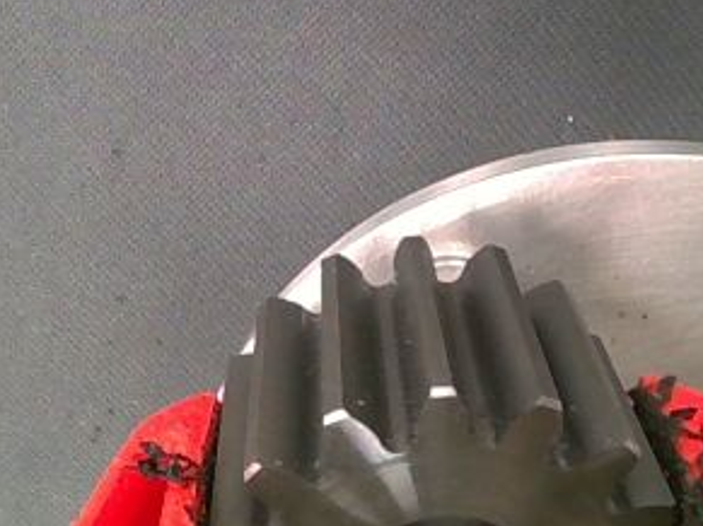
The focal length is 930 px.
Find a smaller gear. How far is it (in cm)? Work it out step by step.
Location: (428, 498)
Edge pixels: (218, 463), (674, 508)
Span in the image = sqrt((674 - 218)**2 + (508 - 463)**2) = 458 px
Actual span ~ 4.0 cm
Depth = focal length * actual span / span in the image = 930 * 4.0 / 458 = 8.1 cm
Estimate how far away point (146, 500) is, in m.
0.08
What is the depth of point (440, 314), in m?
0.09
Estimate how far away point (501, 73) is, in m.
0.13
